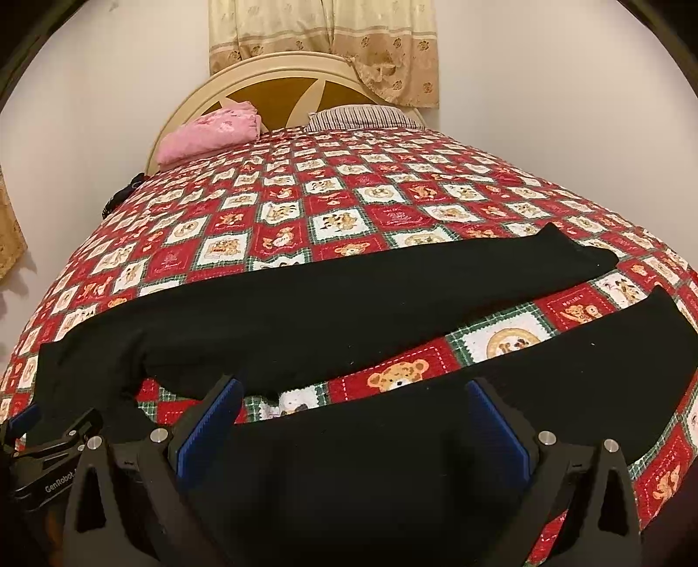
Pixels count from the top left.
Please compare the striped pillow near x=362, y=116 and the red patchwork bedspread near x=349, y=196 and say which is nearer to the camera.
It's the red patchwork bedspread.

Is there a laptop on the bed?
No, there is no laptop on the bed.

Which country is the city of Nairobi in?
Kenya

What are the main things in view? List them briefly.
Bed, patterned bedspread, black clothing, pillows, headboard, curtains, gripper jaws

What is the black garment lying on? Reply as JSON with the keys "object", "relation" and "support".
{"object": "black garment", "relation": "on", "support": "bed"}

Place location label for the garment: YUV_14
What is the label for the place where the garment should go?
YUV_14

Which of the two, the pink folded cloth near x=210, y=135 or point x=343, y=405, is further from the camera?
The pink folded cloth near x=210, y=135 is the farther one.

